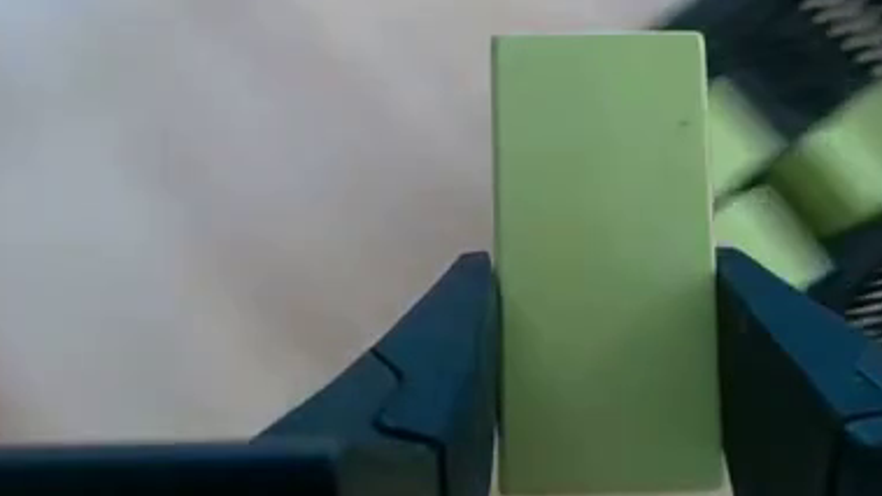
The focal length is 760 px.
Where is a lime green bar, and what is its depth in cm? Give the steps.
Location: (610, 420)
Endpoints: (596, 36), (611, 492)
Apparent size = sqrt((611 - 596)**2 + (492 - 36)**2) = 456 px
True size ~ 5.9 cm
Depth = focal length * true size / apparent size = 760 * 5.9 / 456 = 9.8 cm
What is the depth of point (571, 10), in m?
0.272
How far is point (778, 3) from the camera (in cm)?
26.9
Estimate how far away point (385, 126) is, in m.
0.243
